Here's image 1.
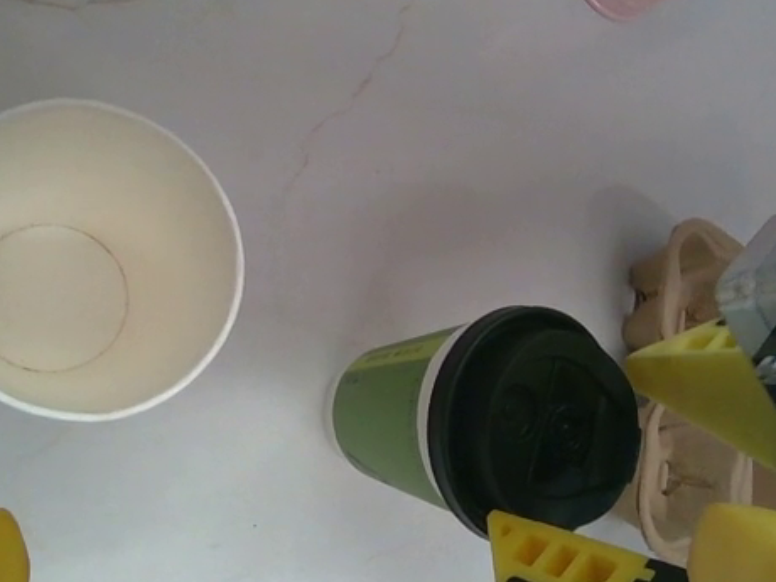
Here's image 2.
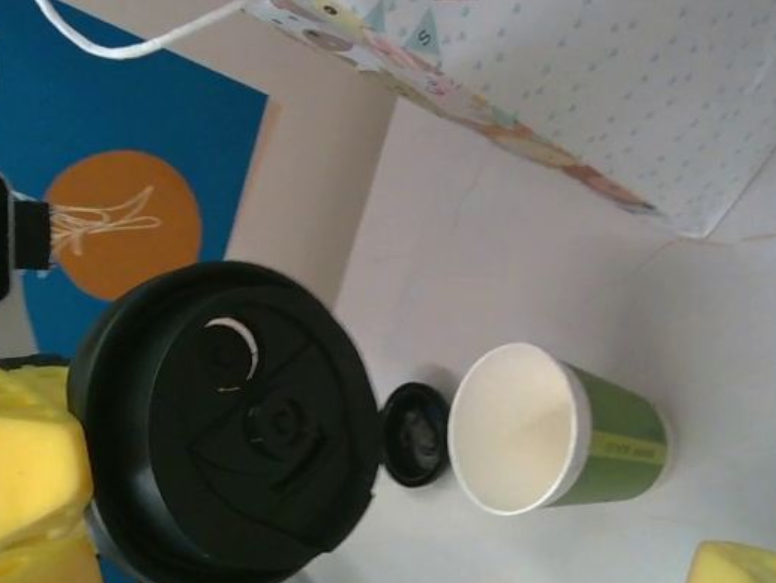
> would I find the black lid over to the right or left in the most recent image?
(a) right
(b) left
b
